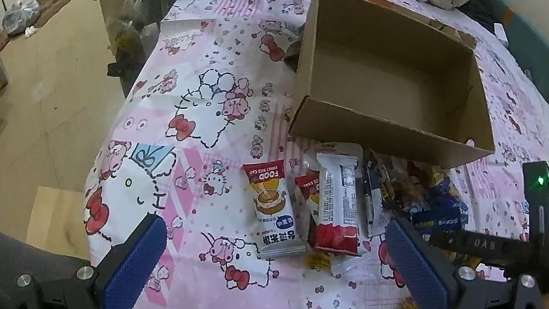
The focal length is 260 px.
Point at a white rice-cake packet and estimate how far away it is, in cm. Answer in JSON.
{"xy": [276, 210], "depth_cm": 24.8}
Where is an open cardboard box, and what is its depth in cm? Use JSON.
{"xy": [389, 122], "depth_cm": 24.4}
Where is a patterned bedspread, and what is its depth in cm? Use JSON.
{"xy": [198, 51], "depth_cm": 38.8}
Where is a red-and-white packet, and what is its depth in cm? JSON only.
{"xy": [337, 206], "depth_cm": 22.7}
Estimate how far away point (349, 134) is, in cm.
29.3
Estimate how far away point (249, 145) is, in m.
0.300
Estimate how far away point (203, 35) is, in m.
0.418
